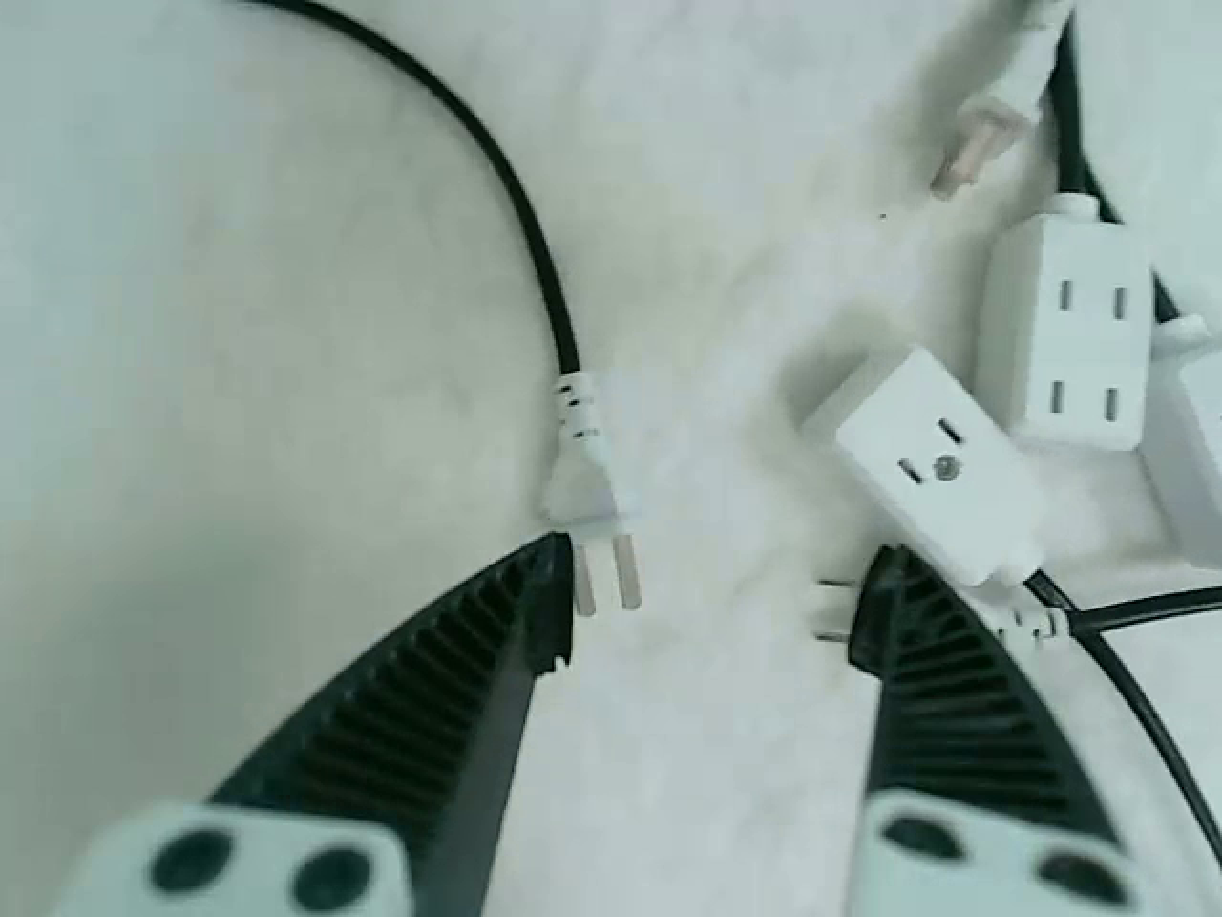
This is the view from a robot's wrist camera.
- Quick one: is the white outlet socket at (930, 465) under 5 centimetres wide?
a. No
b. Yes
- b.
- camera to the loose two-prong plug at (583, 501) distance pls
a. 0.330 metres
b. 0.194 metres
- b.
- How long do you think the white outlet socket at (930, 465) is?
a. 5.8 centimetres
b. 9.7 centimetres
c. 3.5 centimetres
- a.
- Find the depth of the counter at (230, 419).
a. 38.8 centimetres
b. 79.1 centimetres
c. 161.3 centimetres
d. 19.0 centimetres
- d.
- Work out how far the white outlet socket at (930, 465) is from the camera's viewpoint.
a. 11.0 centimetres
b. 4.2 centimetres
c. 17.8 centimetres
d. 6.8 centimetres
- c.
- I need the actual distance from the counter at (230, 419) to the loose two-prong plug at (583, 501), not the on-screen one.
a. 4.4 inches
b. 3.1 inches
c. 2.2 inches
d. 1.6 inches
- b.
